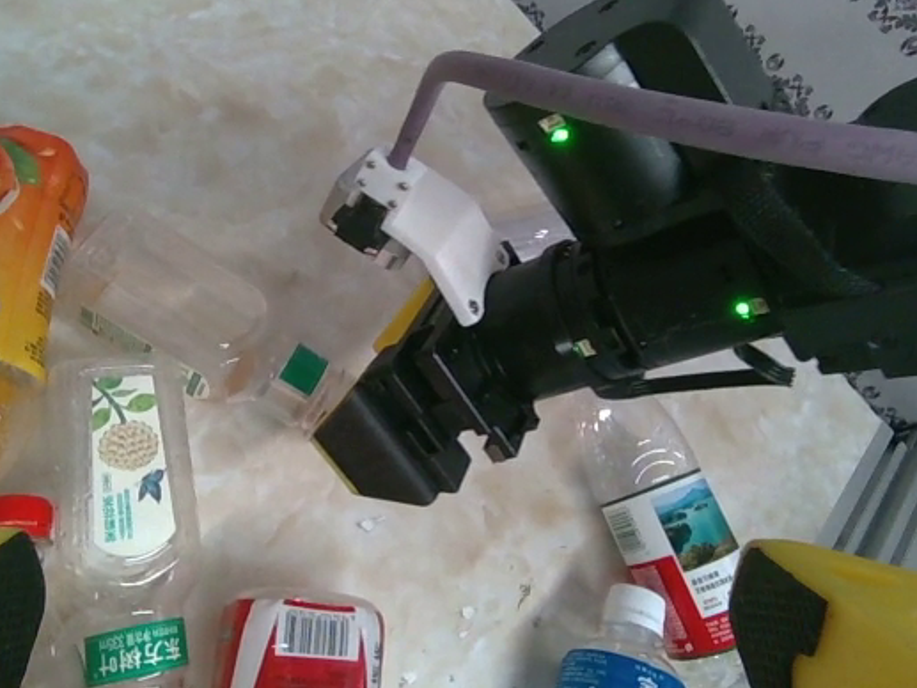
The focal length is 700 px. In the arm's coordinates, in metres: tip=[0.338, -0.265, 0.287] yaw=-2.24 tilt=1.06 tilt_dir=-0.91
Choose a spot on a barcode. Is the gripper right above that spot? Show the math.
Barcode: pixel (302, 637)
Going straight down, the gripper lands at: (157, 679)
Offset right in the image ≈ 0.051 m
Offset up in the image ≈ 0.016 m
Image right, in the arm's axes = (cos(yaw), sin(yaw)) = (cos(-2.24), sin(-2.24)) = (-0.620, -0.784)
Image up, in the arm's axes = (-sin(yaw), cos(yaw)) = (0.784, -0.620)
Move = offset right × image right + offset up × image up = 0.051 × (-0.620, -0.784) + 0.016 × (0.784, -0.620) = (-0.019, -0.050) m
Goal = tip + move = (0.338, -0.265) + (-0.019, -0.050) = (0.319, -0.315) m
Length of the move = √((-0.019)² + (-0.050)²) = 0.053 m
Lined up (within 0.02 m)? 0.053 ≥ 0.02, so no
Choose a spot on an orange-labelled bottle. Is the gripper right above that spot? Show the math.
Orange-labelled bottle: pixel (2, 240)
Going straight down, the gripper lands at: (157, 679)
Offset right in the image ≈ -0.100 m
Offset up in the image ≈ 0.172 m
Image right, in the arm's axes = (cos(yaw), sin(yaw)) = (cos(-2.24), sin(-2.24)) = (-0.620, -0.784)
Image up, in the arm's axes = (-sin(yaw), cos(yaw)) = (0.784, -0.620)
Move = offset right × image right + offset up × image up = -0.100 × (-0.620, -0.784) + 0.172 × (0.784, -0.620) = (0.197, -0.028) m
Goal = tip + move = (0.338, -0.265) + (0.197, -0.028) = (0.535, -0.293) m
Length of the move = √(0.197² + (-0.028)²) = 0.199 m
Lined up (within 0.02 m)? 0.199 ≥ 0.02, so no
